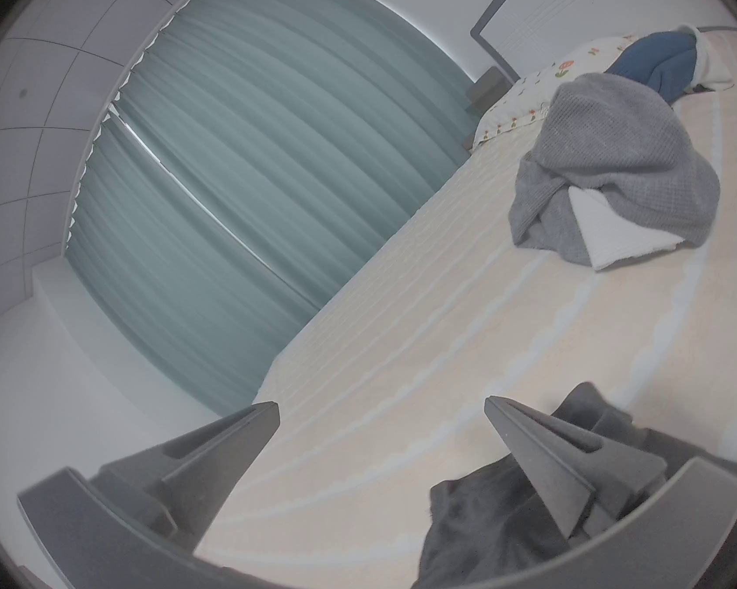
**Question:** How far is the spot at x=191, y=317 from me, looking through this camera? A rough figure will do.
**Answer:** Measured from the camera, the spot at x=191, y=317 is 1.42 meters away.

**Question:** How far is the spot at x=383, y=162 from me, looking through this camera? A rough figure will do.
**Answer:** Measured from the camera, the spot at x=383, y=162 is 1.12 meters away.

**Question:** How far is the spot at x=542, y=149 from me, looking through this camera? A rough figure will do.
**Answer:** Measured from the camera, the spot at x=542, y=149 is 0.16 meters away.

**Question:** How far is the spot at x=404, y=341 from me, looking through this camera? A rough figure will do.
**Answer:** Measured from the camera, the spot at x=404, y=341 is 0.32 meters away.

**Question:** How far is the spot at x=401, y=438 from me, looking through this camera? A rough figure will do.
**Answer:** Measured from the camera, the spot at x=401, y=438 is 0.20 meters away.

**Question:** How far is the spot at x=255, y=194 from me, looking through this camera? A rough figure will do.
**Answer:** Measured from the camera, the spot at x=255, y=194 is 1.16 meters away.

